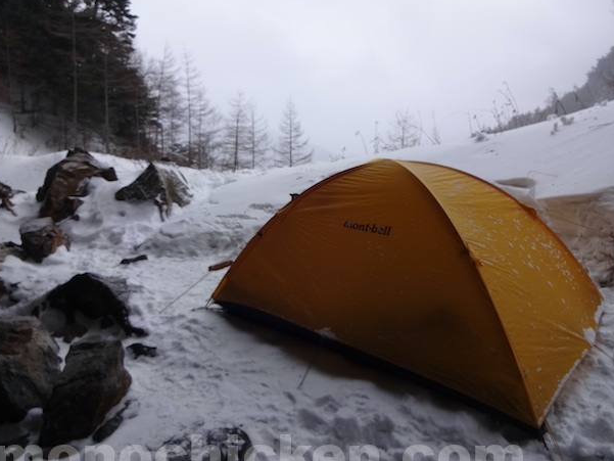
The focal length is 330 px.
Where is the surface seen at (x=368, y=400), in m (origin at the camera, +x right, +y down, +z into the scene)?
(0.44, 1.21, 2.34)

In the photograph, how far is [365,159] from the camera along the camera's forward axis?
858 centimetres

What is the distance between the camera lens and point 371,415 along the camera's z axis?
7.27 feet

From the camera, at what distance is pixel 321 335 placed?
9.05 feet

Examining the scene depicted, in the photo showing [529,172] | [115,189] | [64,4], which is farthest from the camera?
[64,4]

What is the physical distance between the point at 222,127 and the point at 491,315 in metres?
26.7

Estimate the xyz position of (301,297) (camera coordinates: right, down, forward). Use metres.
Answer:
(-0.04, 0.60, 2.96)

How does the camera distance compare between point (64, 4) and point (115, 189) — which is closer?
point (115, 189)

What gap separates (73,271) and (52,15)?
2106cm

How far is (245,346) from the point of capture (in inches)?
119

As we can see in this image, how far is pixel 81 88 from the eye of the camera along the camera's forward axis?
1940 centimetres

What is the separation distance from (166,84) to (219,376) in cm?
2608

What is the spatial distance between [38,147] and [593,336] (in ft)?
77.1

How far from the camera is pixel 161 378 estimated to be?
2664 mm

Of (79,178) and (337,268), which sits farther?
(79,178)

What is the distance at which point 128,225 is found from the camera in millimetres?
5902

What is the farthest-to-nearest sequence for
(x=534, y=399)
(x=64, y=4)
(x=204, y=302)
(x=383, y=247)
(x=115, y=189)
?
(x=64, y=4), (x=115, y=189), (x=204, y=302), (x=383, y=247), (x=534, y=399)

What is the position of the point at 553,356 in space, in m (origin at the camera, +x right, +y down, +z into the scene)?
(1.74, 0.89, 2.30)

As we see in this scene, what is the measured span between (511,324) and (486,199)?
1261mm

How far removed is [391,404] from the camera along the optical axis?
230 cm

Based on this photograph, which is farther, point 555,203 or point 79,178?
point 79,178

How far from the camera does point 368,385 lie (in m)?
2.46

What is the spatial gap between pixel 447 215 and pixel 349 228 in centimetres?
83
